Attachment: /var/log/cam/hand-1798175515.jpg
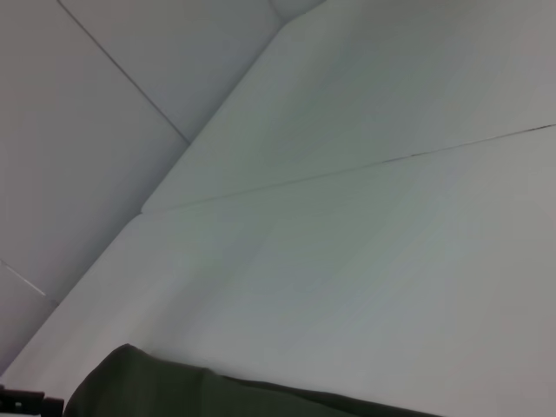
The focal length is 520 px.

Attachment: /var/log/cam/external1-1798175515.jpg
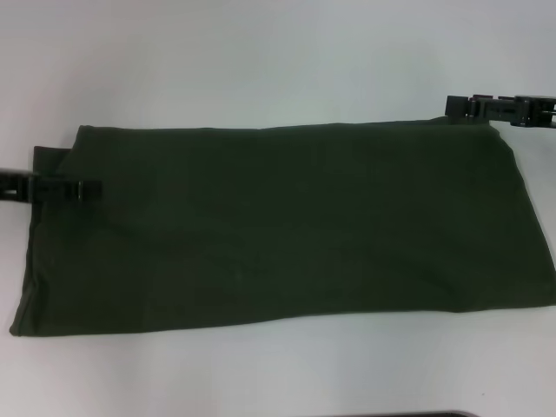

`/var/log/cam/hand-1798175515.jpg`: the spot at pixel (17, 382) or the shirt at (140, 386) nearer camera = shirt at (140, 386)
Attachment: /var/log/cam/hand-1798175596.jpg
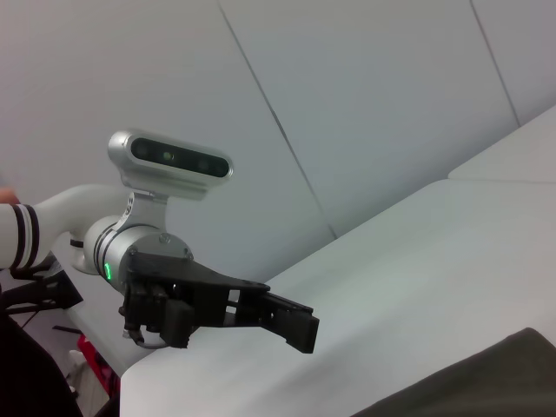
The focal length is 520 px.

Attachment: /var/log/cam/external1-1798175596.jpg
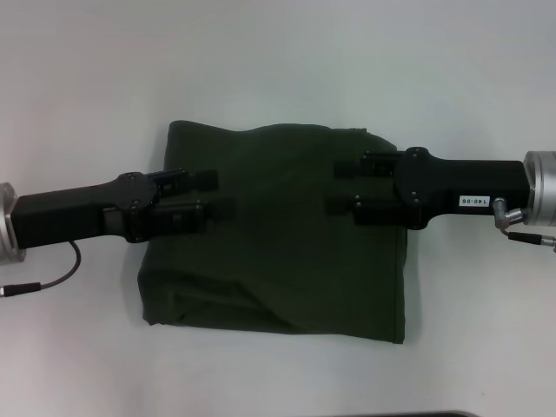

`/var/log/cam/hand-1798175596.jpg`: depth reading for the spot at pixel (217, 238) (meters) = 0.868
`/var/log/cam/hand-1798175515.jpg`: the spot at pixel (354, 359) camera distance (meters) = 0.365
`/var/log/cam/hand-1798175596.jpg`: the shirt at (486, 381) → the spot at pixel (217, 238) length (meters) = 0.563
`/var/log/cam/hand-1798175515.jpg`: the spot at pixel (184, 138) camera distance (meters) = 1.065
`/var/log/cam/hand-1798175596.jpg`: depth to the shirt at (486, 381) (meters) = 0.370
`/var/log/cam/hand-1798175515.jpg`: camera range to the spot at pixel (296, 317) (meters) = 0.438
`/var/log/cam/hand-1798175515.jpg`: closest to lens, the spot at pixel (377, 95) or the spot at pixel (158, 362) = spot at pixel (158, 362)
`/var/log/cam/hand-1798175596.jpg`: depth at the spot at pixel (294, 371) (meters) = 0.538
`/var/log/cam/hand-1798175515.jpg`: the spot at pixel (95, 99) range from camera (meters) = 0.955
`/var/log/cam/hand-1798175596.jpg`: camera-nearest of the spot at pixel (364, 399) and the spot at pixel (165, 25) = spot at pixel (364, 399)
